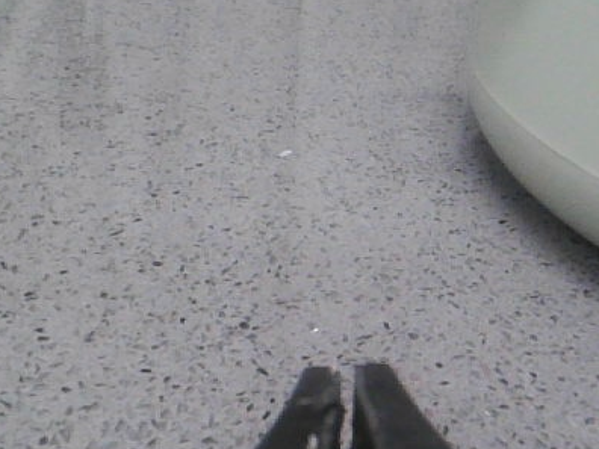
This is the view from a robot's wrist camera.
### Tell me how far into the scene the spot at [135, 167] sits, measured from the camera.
approximately 10 in

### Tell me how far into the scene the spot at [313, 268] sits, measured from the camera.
approximately 9 in

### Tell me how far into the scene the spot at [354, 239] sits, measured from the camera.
approximately 9 in

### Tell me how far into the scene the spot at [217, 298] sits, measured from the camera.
approximately 8 in

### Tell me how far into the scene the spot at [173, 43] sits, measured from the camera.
approximately 14 in

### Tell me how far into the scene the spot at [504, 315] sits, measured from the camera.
approximately 8 in

